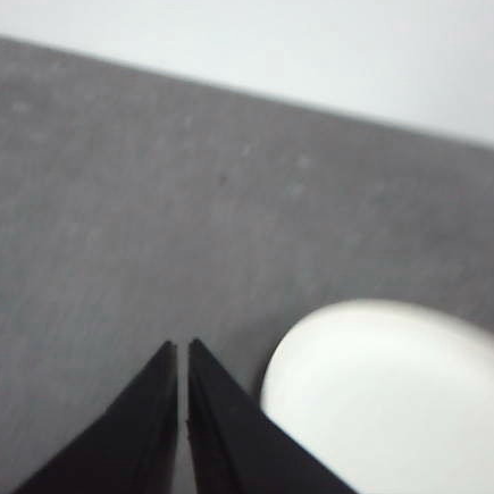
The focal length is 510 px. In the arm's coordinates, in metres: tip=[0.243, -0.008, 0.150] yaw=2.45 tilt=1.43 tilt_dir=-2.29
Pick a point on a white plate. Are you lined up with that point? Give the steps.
White plate: at (401, 396)
Spot straight below the gripper: below the image
Offset right in the image: about 0.156 m
Offset up in the image: about 0.130 m
Image right, in the arm's axes = (cos(yaw), sin(yaw)) = (cos(2.45), sin(2.45)) = (-0.770, 0.638)
Image up, in the arm's axes = (-sin(yaw), cos(yaw)) = (-0.638, -0.770)
Move = offset right * image right + offset up * image up = 0.156 * (-0.770, 0.638) + 0.130 * (-0.638, -0.770) = (-0.203, -0.001) m
Goal = tip + move = (0.243, -0.008) + (-0.203, -0.001) = (0.040, -0.009) m
Length of the move = sqrt((-0.203)^2 + (-0.001)^2) = 0.203 m
Lined up (within 0.02 m)? 0.203 >= 0.02, so no
